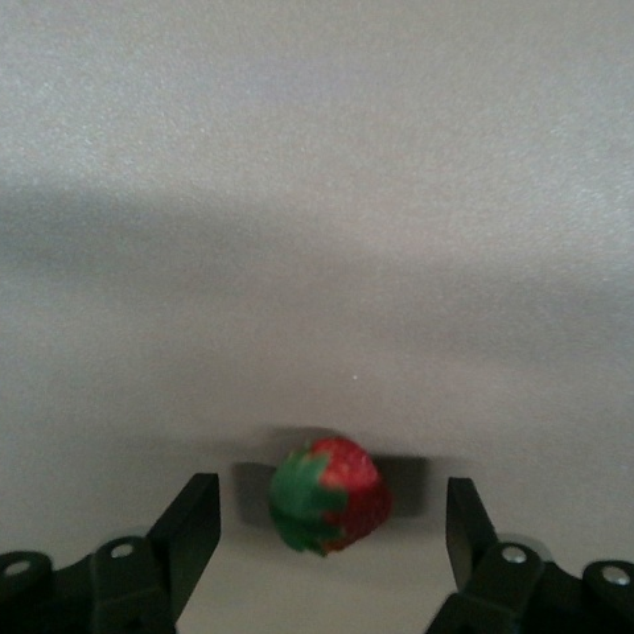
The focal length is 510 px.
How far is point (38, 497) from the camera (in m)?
0.158
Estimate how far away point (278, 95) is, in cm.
13.7
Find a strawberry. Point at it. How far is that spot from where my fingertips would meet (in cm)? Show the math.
Where the fingertips would meet: at (332, 516), depth ≈ 16.4 cm
Strawberry: at (329, 494), depth ≈ 13.9 cm
Ahead = object depth - fingertip depth = 13.9 - 16.4 = -2.5 cm
Right of the fingertips ≈ 0.1 cm
Down from the fingertips ≈ -1.6 cm
Distance = √(ahead² + right² + down²) = √((-2.5)² + 0.1² + (-1.6)²) = 3.0 cm
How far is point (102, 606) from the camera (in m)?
0.086
